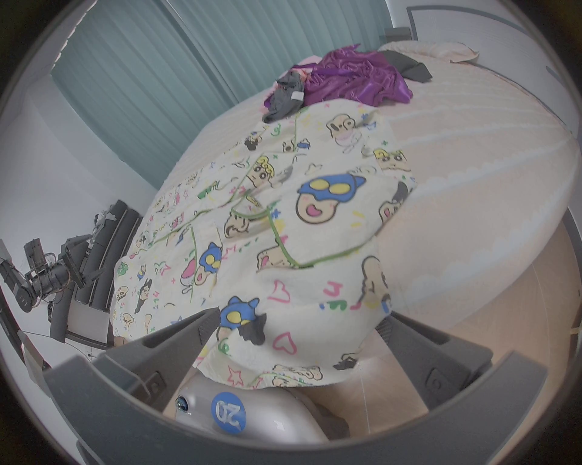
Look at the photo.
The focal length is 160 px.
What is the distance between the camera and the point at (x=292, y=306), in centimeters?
10.3
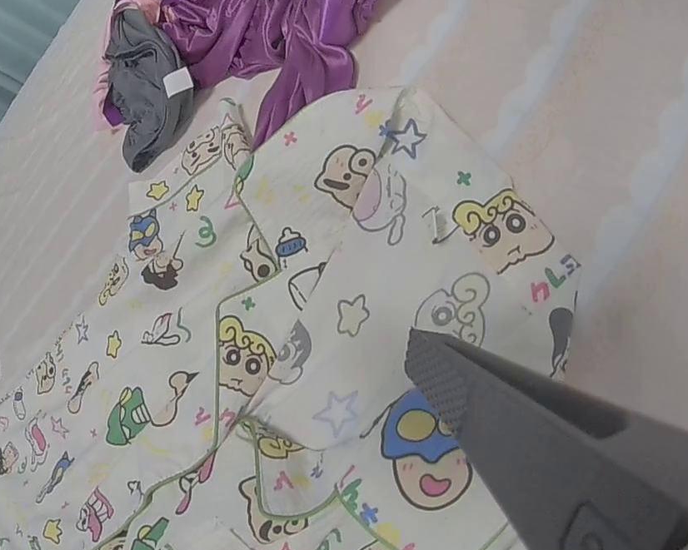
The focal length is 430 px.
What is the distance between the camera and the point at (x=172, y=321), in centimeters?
30.2
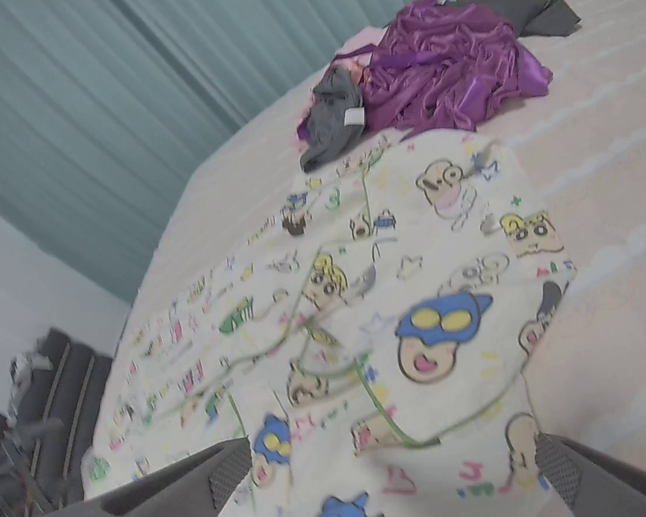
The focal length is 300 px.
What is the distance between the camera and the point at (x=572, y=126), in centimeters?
19.9
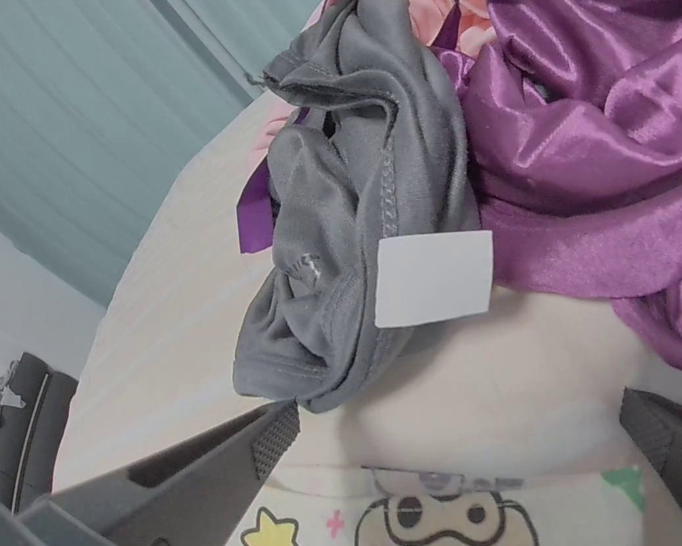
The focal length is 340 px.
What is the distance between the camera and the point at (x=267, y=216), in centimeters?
18.0
